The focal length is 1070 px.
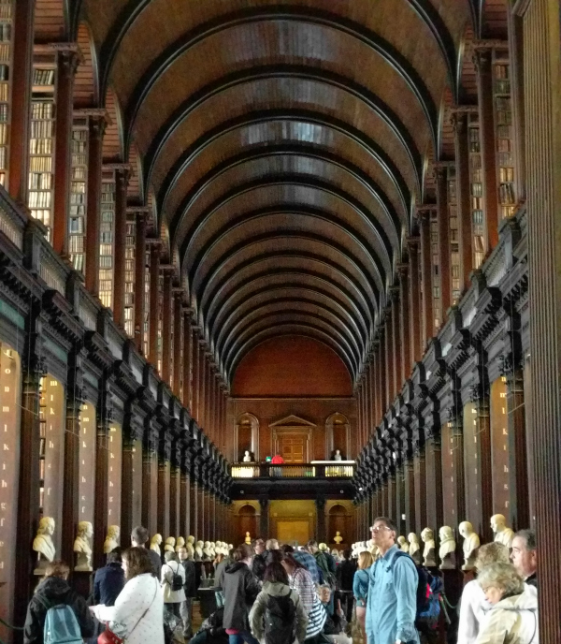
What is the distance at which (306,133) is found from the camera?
3141 cm

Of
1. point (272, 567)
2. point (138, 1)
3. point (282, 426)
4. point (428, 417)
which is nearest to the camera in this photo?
point (272, 567)

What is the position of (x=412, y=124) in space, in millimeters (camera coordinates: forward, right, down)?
(25812, 3177, -4726)

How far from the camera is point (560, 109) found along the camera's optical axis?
6527 mm

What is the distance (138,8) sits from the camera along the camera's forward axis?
68.5 ft

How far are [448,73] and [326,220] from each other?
1724 centimetres

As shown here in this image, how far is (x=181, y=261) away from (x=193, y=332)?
5.45 m

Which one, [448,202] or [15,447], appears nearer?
[15,447]

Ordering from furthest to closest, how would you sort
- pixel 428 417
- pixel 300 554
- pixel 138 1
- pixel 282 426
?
pixel 282 426, pixel 428 417, pixel 138 1, pixel 300 554

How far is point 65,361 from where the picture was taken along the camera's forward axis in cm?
1753

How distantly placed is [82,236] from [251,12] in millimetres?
7108

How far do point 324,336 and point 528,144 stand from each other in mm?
46925

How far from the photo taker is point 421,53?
74.8 feet

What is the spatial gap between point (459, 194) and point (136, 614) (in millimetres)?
14215

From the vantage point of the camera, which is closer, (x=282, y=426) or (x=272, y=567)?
(x=272, y=567)

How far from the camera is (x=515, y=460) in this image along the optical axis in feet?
49.0

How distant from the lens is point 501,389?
1795cm

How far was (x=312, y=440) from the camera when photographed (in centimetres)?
5425

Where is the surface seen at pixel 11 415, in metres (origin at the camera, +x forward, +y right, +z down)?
(14.44, -3.61, 1.25)

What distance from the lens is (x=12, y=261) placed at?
1345 centimetres

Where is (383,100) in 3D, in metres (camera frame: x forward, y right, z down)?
(26.48, 2.55, -5.45)

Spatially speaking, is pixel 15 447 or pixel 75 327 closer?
pixel 15 447

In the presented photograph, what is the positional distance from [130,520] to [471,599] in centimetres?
1729
